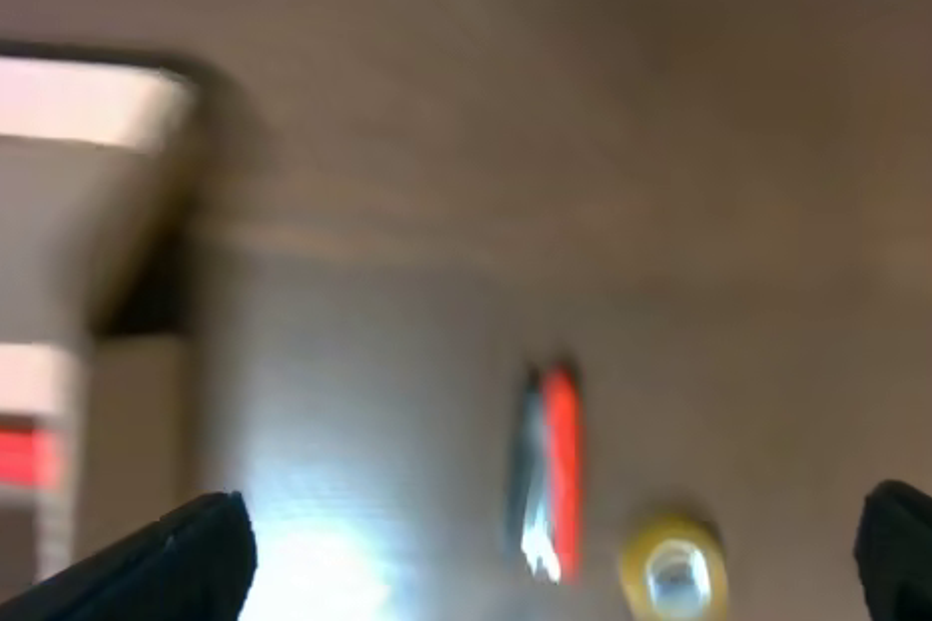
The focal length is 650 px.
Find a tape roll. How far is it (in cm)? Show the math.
Pixel: (673, 576)
Endpoints: (620, 584), (725, 571)
Size in pixels = √((725 − 620)² + (584 − 571)²) = 106 px
Physical size ≈ 5.9 cm
Depth = focal length × physical size / size in pixels = 650 × 5.9 / 106 = 36.2 cm
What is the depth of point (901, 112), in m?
0.37
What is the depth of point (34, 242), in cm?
27.2
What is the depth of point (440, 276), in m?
0.35
